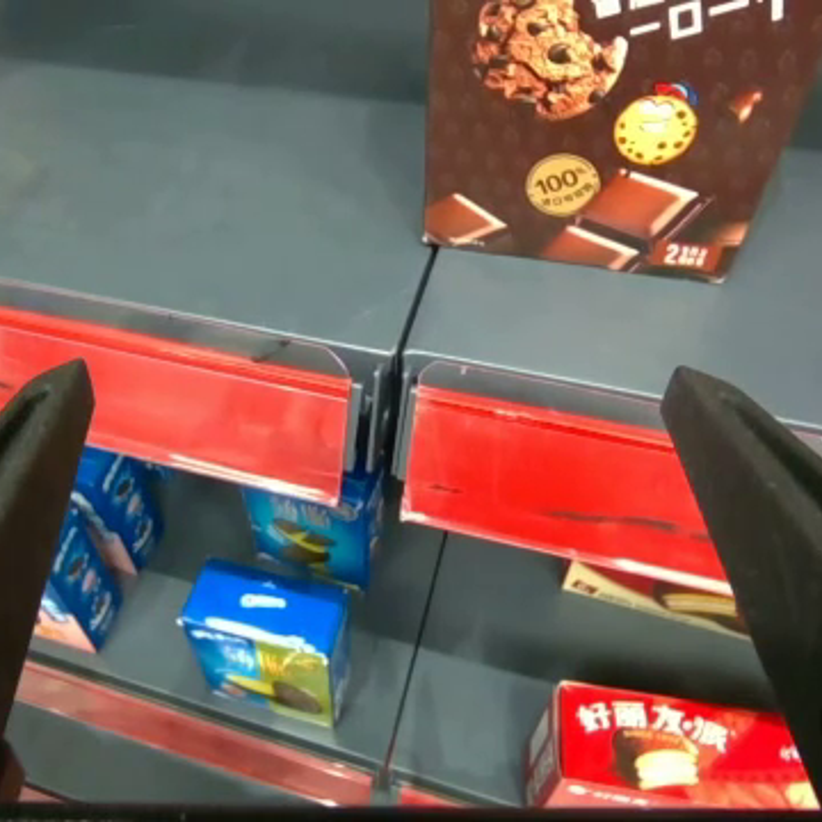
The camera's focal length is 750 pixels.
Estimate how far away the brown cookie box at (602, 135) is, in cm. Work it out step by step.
True span ≈ 9.2 cm
Edge pixels: (427, 132), (784, 140)
Apparent span = √((784 - 427)² + (140 - 132)²) = 357 px
Depth = focal length × true span / apparent span = 750 × 9.2 / 357 = 19.3 cm
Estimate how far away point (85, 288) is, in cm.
24.0
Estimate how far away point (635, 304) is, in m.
0.22
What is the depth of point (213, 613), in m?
0.46
